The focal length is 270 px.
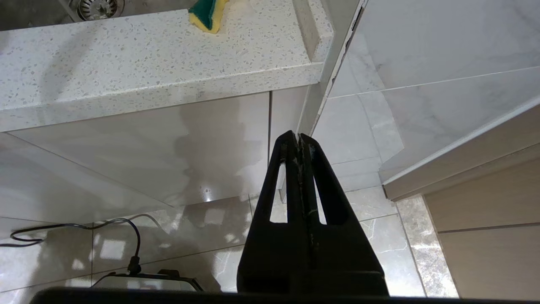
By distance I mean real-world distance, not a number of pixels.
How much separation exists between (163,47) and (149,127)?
149 mm

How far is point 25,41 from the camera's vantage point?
0.28 metres

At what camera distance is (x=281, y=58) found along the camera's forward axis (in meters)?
0.28

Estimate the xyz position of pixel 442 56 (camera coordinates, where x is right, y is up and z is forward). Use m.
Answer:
(0.189, 0.107, 0.298)

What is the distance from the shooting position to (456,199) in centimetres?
79.8

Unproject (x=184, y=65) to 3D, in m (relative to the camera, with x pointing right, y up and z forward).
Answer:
(-0.086, 0.087, 0.270)

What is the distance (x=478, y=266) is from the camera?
2.595 feet

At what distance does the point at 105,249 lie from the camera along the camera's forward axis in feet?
3.26

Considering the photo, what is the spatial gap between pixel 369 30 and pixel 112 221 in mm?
1091

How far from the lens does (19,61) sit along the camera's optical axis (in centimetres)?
27.4

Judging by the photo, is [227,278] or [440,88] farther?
[227,278]

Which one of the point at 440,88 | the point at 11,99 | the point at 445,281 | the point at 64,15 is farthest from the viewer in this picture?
the point at 445,281

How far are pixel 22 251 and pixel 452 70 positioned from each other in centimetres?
142.0

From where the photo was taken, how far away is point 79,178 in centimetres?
54.1

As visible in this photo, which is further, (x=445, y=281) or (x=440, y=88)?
(x=445, y=281)

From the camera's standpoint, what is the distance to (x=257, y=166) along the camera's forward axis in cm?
67.0

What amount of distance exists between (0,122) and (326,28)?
0.34m

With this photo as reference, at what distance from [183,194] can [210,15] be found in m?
0.64

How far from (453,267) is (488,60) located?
820 mm

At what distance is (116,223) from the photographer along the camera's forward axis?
101.4 cm

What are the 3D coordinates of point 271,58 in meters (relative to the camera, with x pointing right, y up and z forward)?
(0.000, 0.096, 0.274)

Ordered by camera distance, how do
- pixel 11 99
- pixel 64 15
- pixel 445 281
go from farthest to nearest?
pixel 445 281 → pixel 64 15 → pixel 11 99
